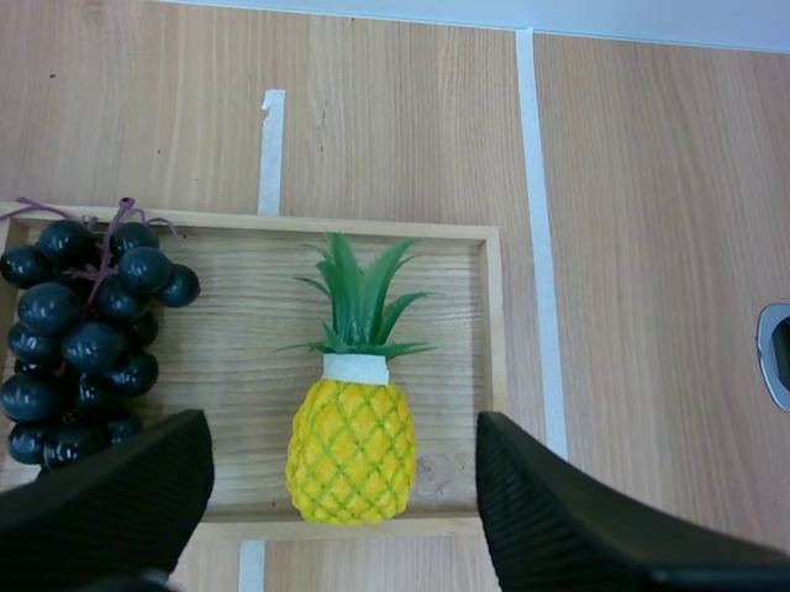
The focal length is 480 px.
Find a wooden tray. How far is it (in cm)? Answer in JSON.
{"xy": [224, 369], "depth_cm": 24.9}
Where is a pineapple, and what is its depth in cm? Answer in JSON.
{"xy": [352, 449], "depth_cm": 19.4}
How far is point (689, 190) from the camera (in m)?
0.314
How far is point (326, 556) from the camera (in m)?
0.244
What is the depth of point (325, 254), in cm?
21.5
